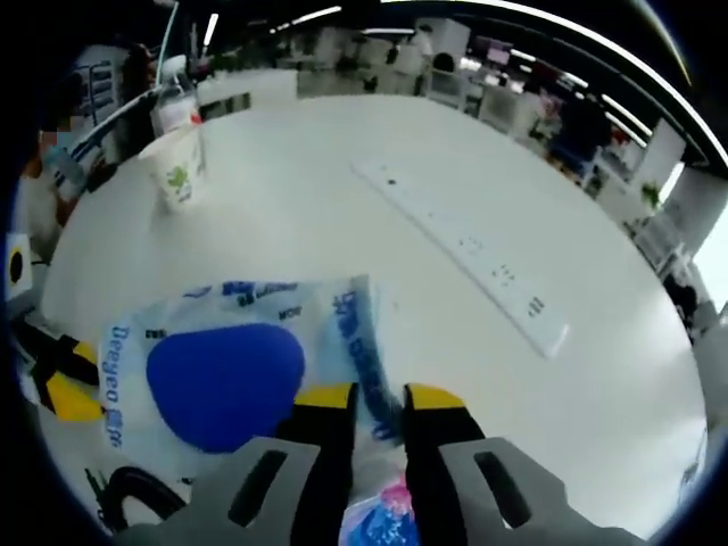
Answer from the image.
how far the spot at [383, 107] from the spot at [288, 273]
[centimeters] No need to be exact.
56
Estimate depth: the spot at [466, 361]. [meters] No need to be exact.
0.14
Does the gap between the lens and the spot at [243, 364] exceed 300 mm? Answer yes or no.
no
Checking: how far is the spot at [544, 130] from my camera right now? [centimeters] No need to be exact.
162
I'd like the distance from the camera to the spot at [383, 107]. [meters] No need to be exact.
0.51
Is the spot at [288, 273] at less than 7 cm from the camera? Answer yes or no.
no
